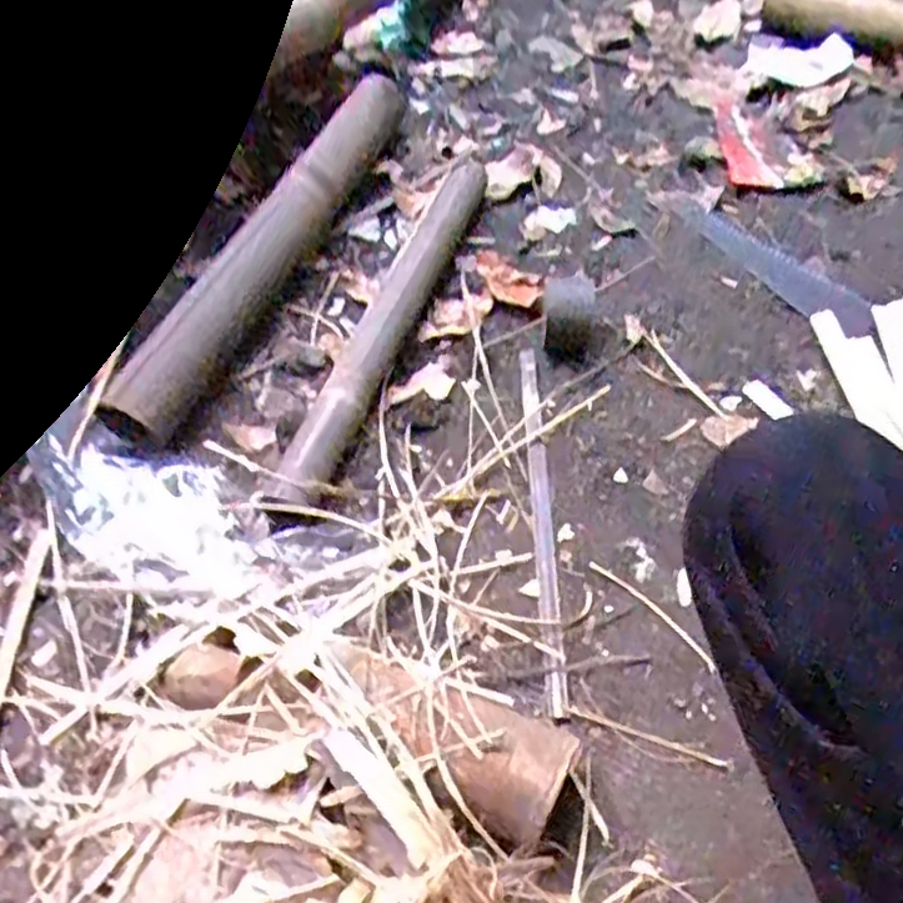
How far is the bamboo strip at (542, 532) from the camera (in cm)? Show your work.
Edges: (528, 348), (559, 719)
Physical size ≈ 33.3 cm
Apparent size = sqrt((559 - 528)^2 + (719 - 348)^2) = 372 px
Focal length ≈ 840 px
Depth = focal length * physical size / apparent size = 840 * 33.3 / 372 = 75.2 cm
